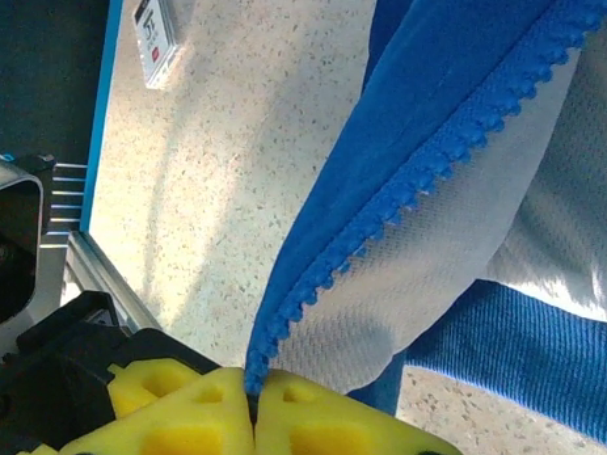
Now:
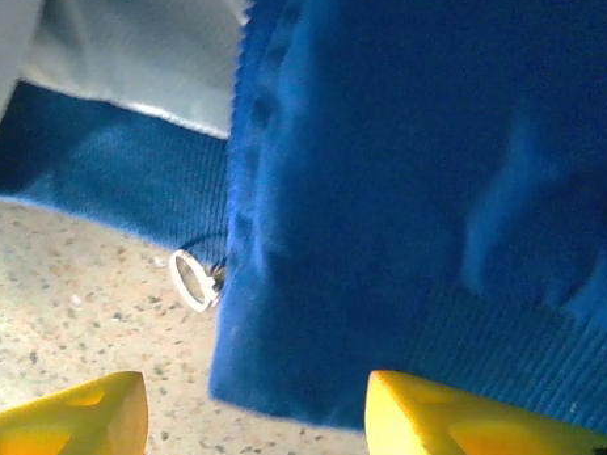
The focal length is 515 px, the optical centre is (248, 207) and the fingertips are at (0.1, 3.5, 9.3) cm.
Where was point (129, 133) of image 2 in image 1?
out of view
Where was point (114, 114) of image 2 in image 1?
out of view
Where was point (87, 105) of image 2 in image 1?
[581, 321]
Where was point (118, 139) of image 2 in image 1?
out of view
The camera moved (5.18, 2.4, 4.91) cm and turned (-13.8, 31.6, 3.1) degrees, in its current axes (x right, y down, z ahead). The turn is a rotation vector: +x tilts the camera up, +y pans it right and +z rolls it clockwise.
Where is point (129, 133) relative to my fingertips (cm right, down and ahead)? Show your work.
In image 1: out of view, so can't triangulate
Estimated depth ≈ 15.2 cm
Right of the camera = (x − centre x) × depth ÷ focal length = (129 − 248) × 15.2 ÷ 515 = -3.5 cm
Down from the camera = (y − centre y) × depth ÷ focal length = (133 − 207) × 15.2 ÷ 515 = -2.2 cm
From the fingertips = (right, down, depth) − fingertips = (-3.5, -2.2, 15.2) − (0.1, 3.5, 9.3) = (-3.6, -5.7, 5.9) cm
Between the fingers? no
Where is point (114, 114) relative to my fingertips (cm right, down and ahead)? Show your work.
In image 1: out of view, so can't triangulate
Estimated depth ≈ 15.3 cm
Right of the camera = (x − centre x) × depth ÷ focal length = (114 − 248) × 15.3 ÷ 515 = -4.0 cm
Down from the camera = (y − centre y) × depth ÷ focal length = (114 − 207) × 15.3 ÷ 515 = -2.8 cm
From the fingertips = (right, down, depth) − fingertips = (-4.0, -2.8, 15.3) − (0.1, 3.5, 9.3) = (-4.1, -6.3, 6.0) cm
Between the fingers? no
